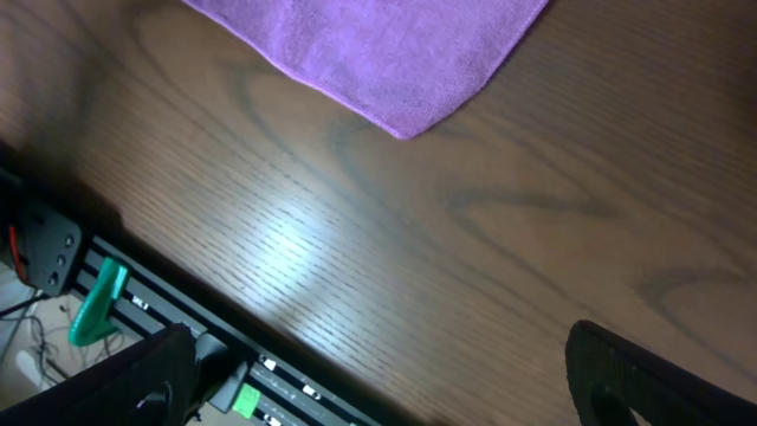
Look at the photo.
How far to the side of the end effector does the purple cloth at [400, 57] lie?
Right: 1.6 centimetres.
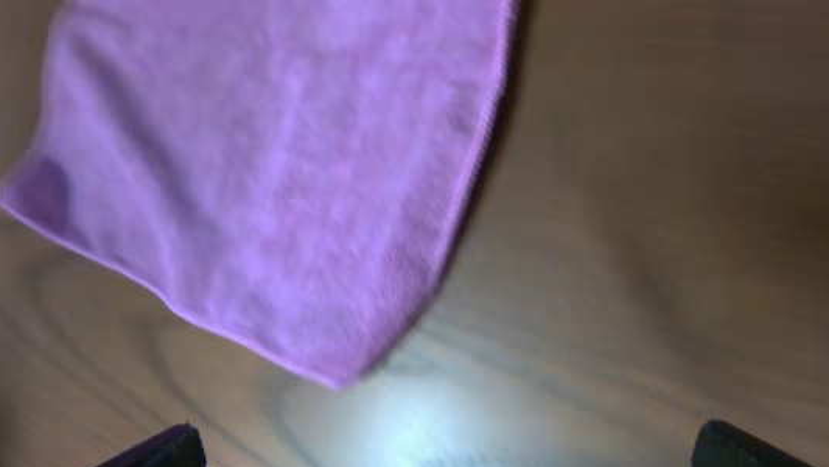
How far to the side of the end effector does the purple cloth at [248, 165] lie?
Left: 10.2 centimetres.
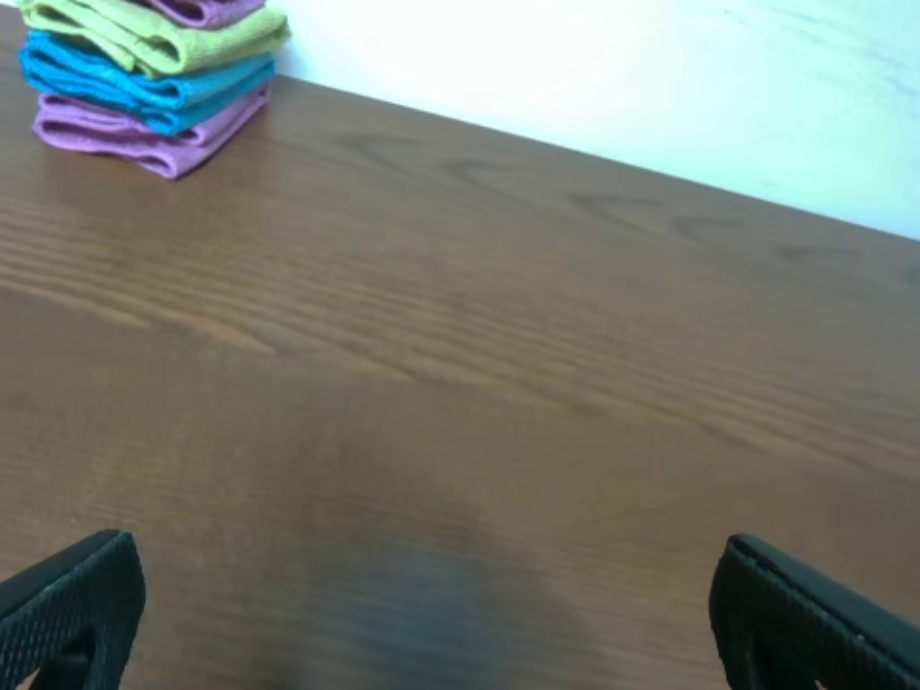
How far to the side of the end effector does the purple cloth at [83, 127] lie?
Left: 21.8 centimetres.
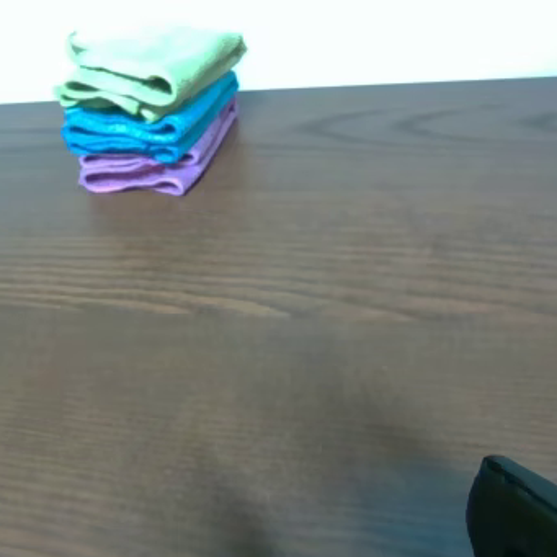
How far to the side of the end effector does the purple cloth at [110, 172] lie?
Left: 9.4 centimetres.
